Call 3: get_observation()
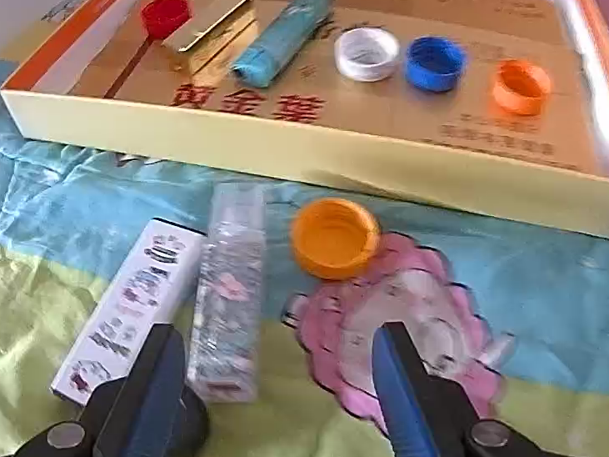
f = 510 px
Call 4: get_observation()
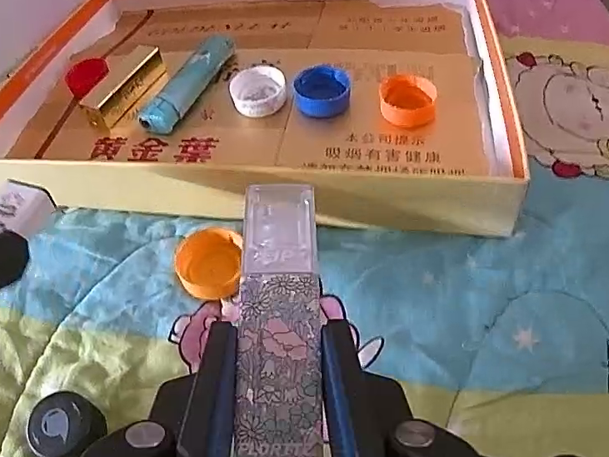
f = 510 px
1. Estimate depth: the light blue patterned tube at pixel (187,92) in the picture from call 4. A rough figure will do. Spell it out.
twenty-nine centimetres
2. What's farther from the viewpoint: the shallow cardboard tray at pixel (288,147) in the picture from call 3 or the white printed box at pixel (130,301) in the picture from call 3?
the shallow cardboard tray
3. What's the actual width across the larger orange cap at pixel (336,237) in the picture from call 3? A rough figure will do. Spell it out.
three centimetres
